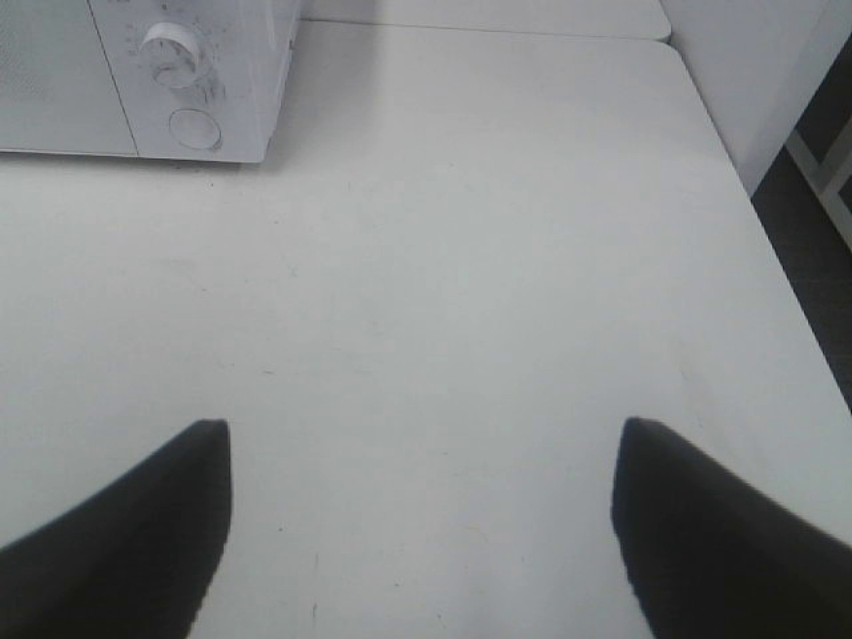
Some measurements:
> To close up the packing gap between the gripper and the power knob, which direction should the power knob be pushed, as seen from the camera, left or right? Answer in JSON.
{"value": "right"}
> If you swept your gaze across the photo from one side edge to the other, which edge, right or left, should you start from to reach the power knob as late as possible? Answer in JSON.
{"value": "right"}
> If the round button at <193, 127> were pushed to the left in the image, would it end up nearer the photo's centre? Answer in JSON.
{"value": "no"}
